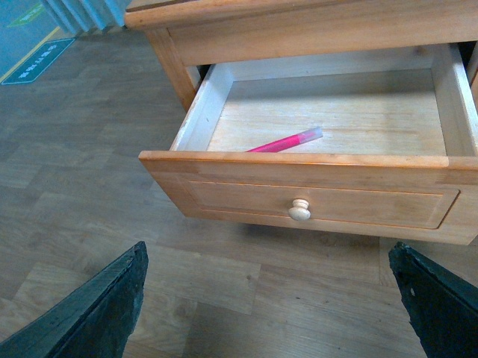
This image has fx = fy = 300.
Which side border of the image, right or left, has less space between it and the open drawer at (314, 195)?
right

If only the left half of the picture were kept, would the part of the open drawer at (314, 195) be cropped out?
yes

